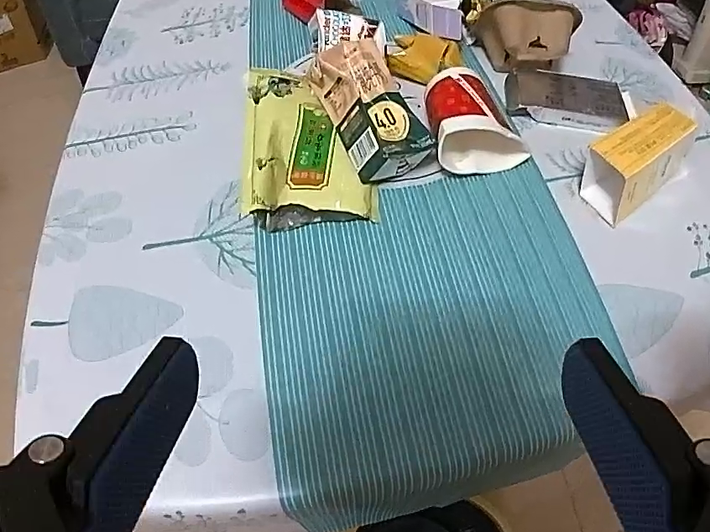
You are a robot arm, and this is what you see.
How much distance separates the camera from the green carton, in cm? Maybe 36.6 cm.
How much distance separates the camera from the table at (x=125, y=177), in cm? Maybe 38.7 cm.
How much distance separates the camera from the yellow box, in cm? Maybe 34.3 cm.
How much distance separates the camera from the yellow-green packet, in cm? Maybe 37.7 cm.
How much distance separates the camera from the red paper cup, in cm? Maybe 35.5 cm.
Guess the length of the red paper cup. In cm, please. It measures roughly 8.7 cm.
